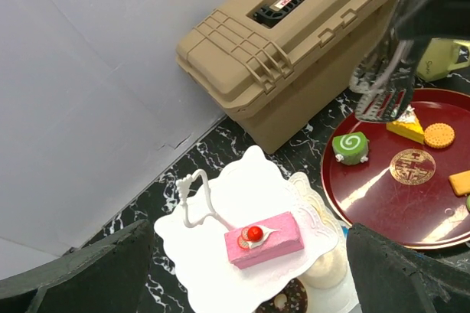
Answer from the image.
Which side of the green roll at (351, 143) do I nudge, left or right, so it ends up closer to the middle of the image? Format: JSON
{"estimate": "right"}

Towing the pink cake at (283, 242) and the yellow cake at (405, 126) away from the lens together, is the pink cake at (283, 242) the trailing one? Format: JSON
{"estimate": "yes"}

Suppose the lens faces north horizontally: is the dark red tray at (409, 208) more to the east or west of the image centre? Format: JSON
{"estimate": "east"}

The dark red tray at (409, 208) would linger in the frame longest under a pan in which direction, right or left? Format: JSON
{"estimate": "right"}

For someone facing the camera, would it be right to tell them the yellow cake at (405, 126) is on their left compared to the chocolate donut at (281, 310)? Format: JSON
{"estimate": "yes"}

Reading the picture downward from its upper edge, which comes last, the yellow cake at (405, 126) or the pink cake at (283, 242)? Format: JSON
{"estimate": "the pink cake"}

